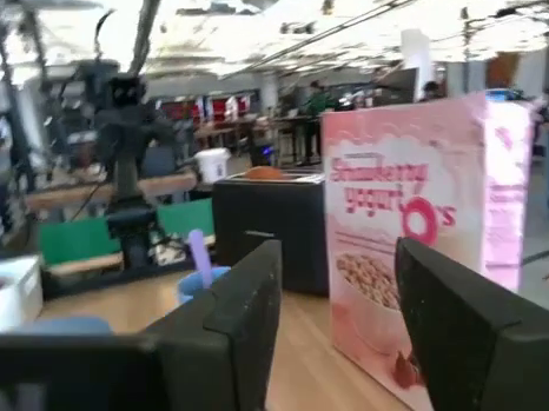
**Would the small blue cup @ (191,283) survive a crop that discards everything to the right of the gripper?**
yes

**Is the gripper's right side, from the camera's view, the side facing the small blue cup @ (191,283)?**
no

